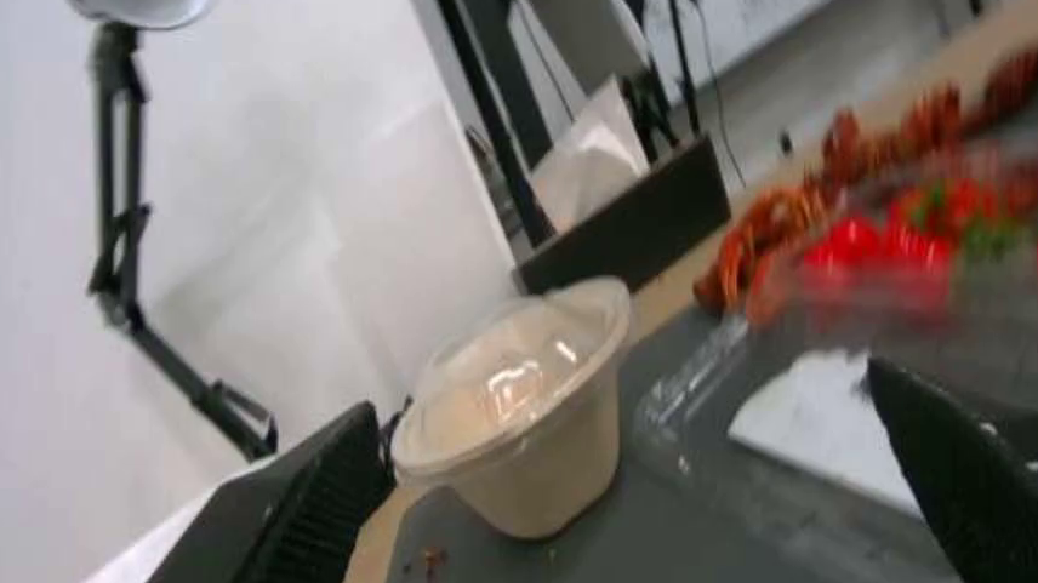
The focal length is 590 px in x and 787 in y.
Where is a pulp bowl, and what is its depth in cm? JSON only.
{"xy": [523, 429], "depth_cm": 25.0}
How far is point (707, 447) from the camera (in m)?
0.28
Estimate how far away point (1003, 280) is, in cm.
22.2
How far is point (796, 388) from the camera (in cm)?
27.6
